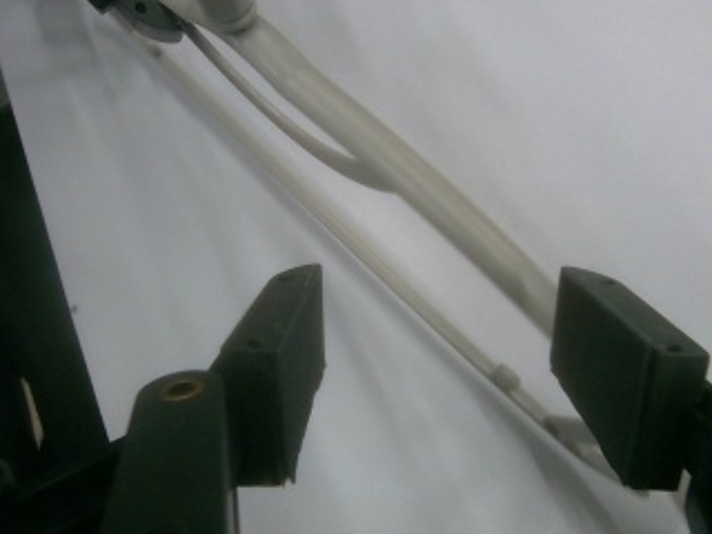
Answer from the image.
nearer to lens (the spot at (x=388, y=203) / the spot at (x=610, y=303)) - the spot at (x=610, y=303)
true distance the spot at (x=635, y=332) to the spot at (x=610, y=303) - 10 mm
range to the spot at (x=58, y=401) - 266 mm
the spot at (x=386, y=410) → the spot at (x=388, y=203) length - 93 mm
